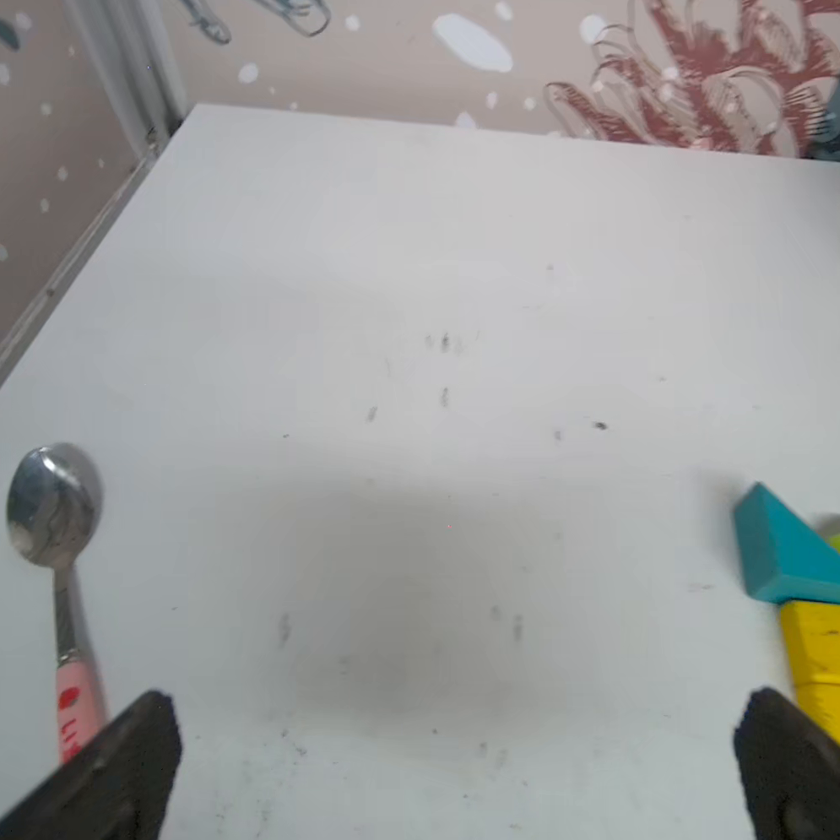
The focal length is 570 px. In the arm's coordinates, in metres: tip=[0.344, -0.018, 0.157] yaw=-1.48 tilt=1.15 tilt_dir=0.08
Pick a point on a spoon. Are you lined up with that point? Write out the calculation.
Spoon: at (54, 502)
Where the gripper would land, going straight down: (442, 805)
Gap right in the image ≈ -0.171 m
Gap up in the image ≈ 0.102 m
Image right, in the arm's axes = (cos(yaw), sin(yaw)) = (cos(-1.48), sin(-1.48)) = (0.091, -0.996)
Image up, in the arm's axes = (-sin(yaw), cos(yaw)) = (0.996, 0.091)
Move = gap right × image right + gap up × image up = -0.171 × (0.091, -0.996) + 0.102 × (0.996, 0.091) = (0.086, 0.180) m
Goal = tip + move = (0.344, -0.018) + (0.086, 0.180) = (0.430, 0.162) m
Length of the move = √(0.086² + 0.180²) = 0.199 m
Lined up (within 0.02 m)? 0.199 ≥ 0.02, so no
